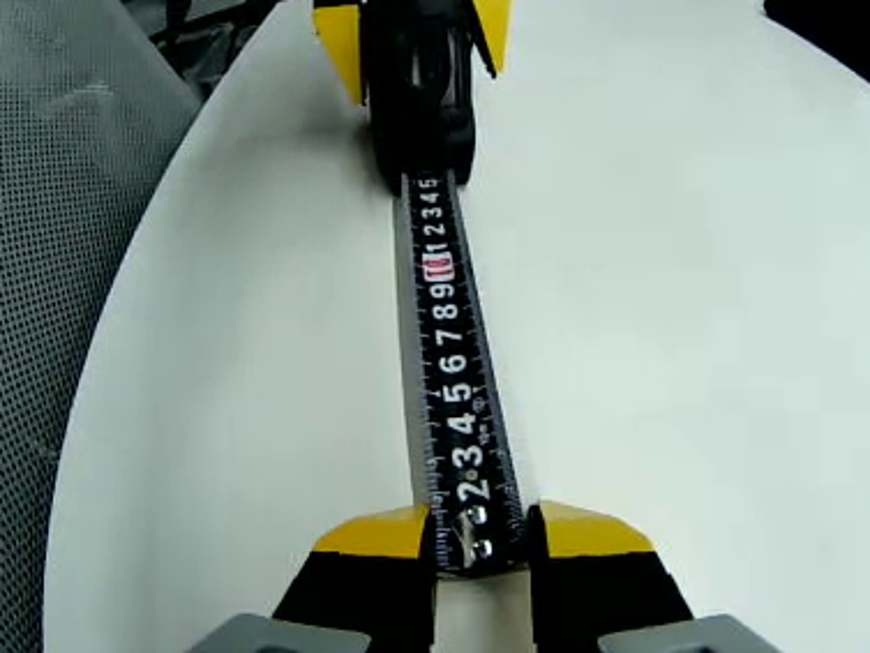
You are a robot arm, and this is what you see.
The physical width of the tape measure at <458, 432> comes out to 26 mm.
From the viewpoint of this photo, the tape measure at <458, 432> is 132 mm away.
